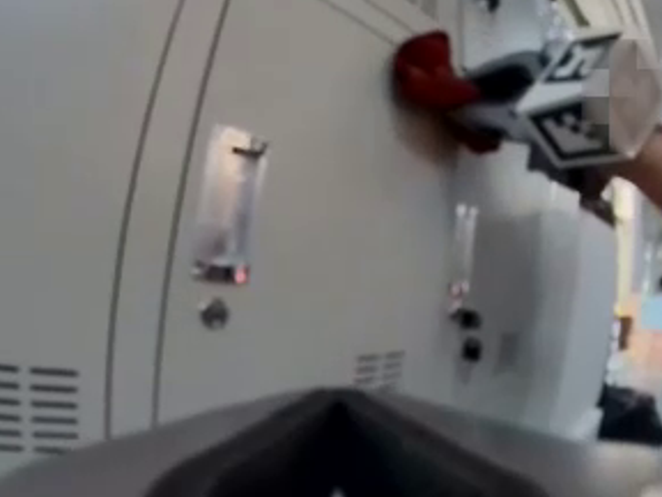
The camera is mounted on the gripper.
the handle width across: 4 centimeters.
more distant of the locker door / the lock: The locker door.
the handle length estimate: 11 centimeters.
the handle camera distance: 24 centimeters.
